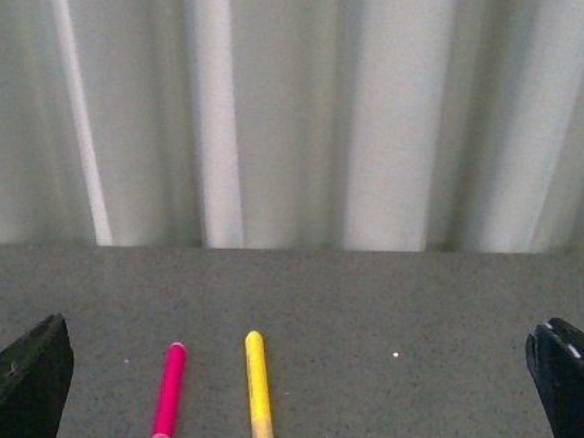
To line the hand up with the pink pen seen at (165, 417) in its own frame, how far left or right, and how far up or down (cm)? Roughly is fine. 7cm left and 28cm down
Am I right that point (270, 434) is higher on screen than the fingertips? no
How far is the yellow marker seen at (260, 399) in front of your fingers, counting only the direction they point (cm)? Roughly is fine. 23cm
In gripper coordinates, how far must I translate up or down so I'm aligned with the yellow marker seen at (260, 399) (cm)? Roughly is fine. 28cm down
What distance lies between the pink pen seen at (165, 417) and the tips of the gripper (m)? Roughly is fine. 0.36m
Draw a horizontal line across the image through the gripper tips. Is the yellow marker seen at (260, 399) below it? yes
